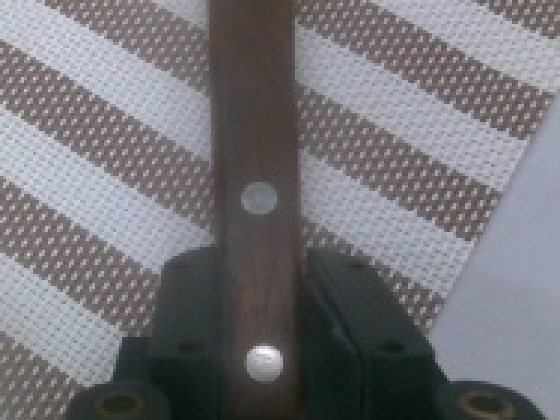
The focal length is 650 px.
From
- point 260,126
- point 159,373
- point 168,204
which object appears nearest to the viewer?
point 159,373

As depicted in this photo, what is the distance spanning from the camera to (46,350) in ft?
0.340

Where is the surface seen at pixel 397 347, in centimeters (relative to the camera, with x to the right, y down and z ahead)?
(1.2, 1.5, 7.1)

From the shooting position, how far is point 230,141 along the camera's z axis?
0.094m

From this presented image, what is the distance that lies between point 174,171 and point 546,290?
0.222ft

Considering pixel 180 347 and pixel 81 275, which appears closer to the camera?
pixel 180 347

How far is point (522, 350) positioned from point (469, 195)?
1.11 inches

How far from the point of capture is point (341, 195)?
0.386 feet

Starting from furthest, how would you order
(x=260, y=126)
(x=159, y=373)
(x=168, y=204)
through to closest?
(x=168, y=204) → (x=260, y=126) → (x=159, y=373)

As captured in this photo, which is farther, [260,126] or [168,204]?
[168,204]

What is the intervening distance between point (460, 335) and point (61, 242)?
0.070 m

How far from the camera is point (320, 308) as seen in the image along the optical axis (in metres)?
0.082

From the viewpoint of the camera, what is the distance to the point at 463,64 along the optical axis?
128 millimetres

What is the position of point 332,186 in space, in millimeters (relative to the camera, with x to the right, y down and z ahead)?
(9, -4, 118)

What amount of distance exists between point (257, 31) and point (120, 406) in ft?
0.193

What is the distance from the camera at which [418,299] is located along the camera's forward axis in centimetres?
11.3

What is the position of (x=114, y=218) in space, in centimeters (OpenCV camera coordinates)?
(-2.9, 0.2, 11.2)

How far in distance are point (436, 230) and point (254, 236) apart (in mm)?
41

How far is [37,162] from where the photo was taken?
0.375 feet

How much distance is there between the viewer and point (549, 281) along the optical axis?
11.6cm

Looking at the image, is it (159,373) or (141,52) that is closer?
(159,373)

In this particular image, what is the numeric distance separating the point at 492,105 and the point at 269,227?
2.30 inches

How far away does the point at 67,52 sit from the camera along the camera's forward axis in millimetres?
122
